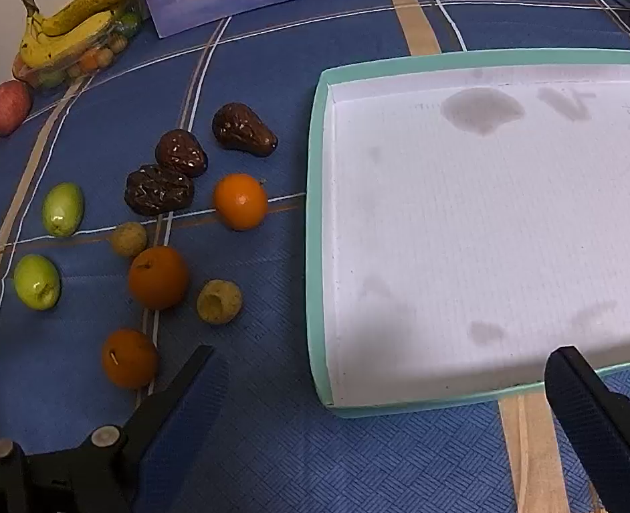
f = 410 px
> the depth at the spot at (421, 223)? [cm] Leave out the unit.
23
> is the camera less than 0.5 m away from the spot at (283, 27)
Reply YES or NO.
YES
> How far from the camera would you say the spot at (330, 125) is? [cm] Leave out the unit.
29
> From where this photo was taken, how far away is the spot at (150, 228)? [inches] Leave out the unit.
11
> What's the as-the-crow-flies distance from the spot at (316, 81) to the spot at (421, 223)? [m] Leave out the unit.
0.16
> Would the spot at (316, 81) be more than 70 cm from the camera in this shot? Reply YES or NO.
NO
